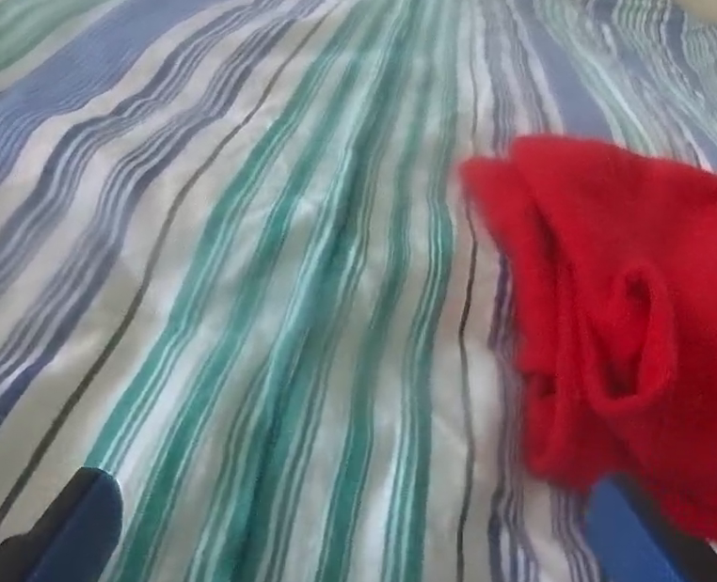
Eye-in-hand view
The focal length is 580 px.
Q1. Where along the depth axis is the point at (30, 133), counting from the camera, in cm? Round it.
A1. 22 cm

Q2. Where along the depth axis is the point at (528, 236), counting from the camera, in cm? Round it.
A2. 26 cm

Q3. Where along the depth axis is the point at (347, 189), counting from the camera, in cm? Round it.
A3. 25 cm

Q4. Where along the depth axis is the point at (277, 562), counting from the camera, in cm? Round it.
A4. 13 cm

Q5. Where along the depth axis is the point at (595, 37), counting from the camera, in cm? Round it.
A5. 86 cm

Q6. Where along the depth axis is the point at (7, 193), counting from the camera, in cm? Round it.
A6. 19 cm

